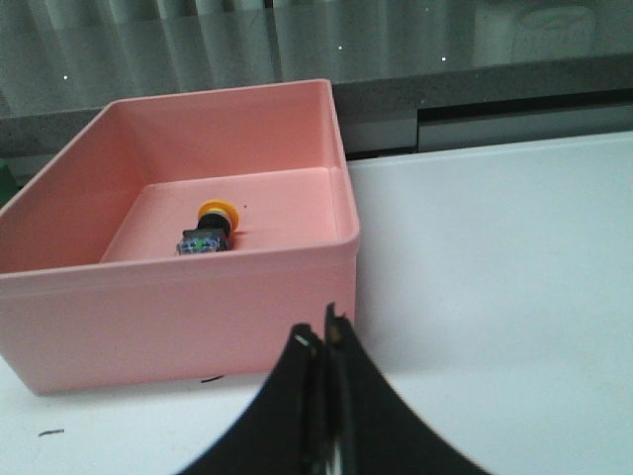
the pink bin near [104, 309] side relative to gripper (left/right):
Left
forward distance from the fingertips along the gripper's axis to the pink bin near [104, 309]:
15.1 centimetres
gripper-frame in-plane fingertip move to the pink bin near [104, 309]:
Left: 12.5 centimetres; down: 7.4 centimetres
